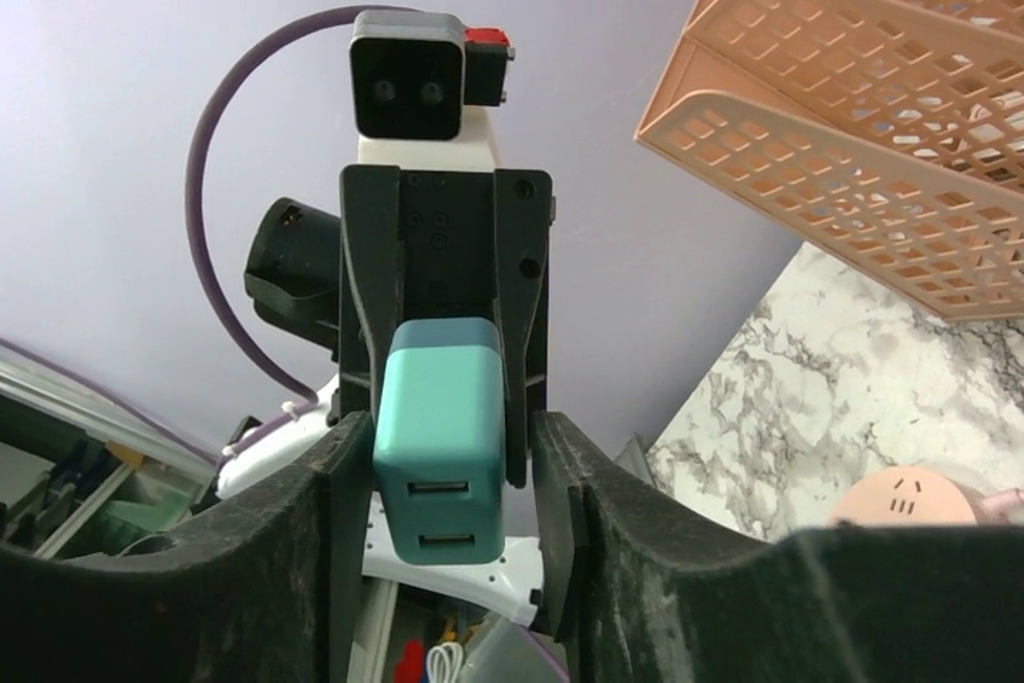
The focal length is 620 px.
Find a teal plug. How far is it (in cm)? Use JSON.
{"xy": [440, 427], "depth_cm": 12.2}
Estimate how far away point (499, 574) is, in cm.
52.8
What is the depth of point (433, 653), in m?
1.05
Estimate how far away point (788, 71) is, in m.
0.40
